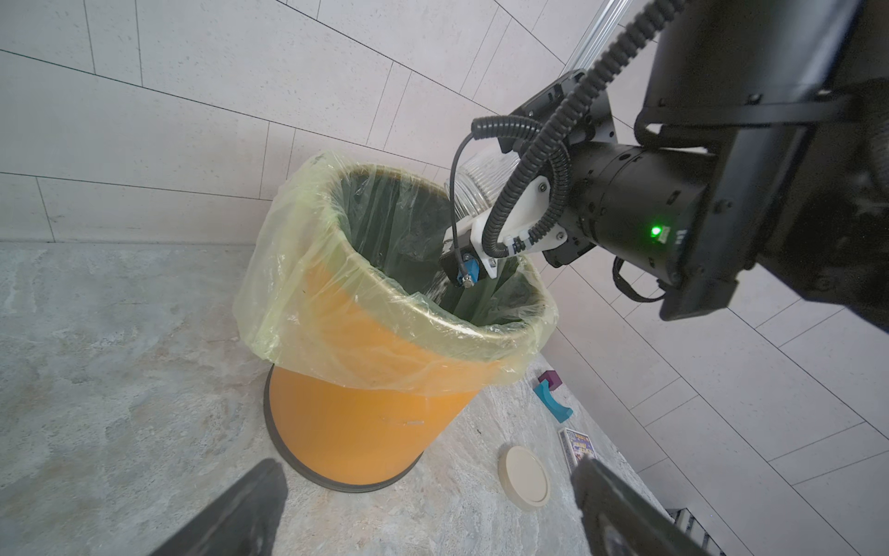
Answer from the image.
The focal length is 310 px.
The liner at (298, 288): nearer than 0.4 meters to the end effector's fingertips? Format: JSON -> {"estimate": true}
